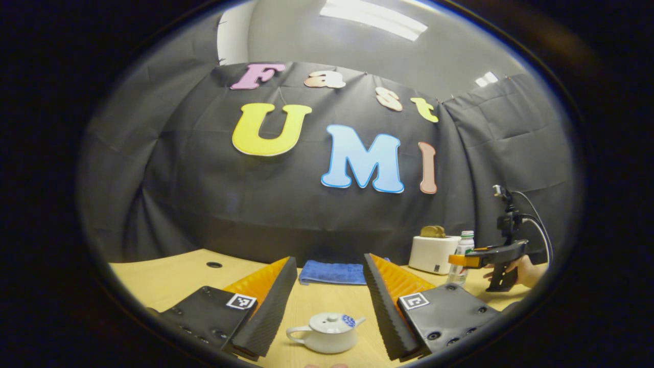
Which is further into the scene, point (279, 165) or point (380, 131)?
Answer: Point (380, 131)
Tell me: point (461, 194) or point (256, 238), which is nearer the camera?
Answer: Point (256, 238)
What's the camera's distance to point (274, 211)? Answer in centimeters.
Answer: About 58.6cm
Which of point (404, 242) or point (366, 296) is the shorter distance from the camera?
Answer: Point (366, 296)
